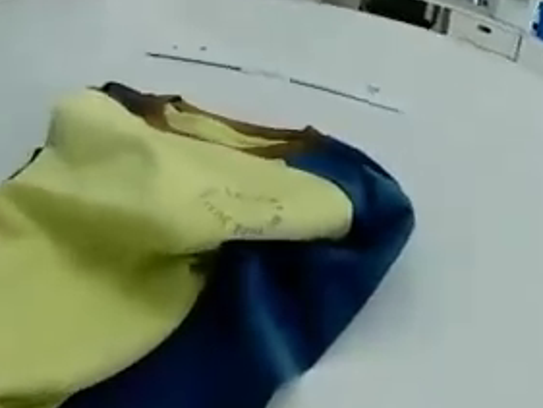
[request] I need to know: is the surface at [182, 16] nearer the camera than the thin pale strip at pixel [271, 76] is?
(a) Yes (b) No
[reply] b
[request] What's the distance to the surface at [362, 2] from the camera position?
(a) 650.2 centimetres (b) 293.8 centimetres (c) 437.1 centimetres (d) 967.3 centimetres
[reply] b
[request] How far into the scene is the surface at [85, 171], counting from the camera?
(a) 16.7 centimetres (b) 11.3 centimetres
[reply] a
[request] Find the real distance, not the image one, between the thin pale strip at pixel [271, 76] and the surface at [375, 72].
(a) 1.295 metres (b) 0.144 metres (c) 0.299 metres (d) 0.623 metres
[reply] b
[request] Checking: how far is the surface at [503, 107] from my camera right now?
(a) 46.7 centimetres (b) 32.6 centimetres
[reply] a
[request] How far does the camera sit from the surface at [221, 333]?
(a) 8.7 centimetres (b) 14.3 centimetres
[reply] b
